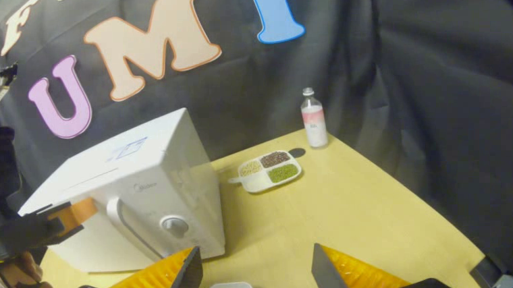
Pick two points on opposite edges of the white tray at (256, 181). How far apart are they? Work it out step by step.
Physical span ≈ 16.5 cm
Opposite edges: (235, 183), (296, 160)
Span in the image = √((296 - 235)² + (183 - 160)²) = 65 px
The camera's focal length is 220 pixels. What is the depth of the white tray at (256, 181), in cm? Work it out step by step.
Distance from the camera = focal length · physical span / span in the image = 220 · 16.5 / 65 = 55.8 cm
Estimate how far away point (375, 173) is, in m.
0.413
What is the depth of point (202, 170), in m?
0.417
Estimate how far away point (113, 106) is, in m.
0.530
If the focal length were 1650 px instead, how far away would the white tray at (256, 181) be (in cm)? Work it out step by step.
Distance from the camera = focal length · physical span / span in the image = 1650 · 16.5 / 65 = 418.8 cm
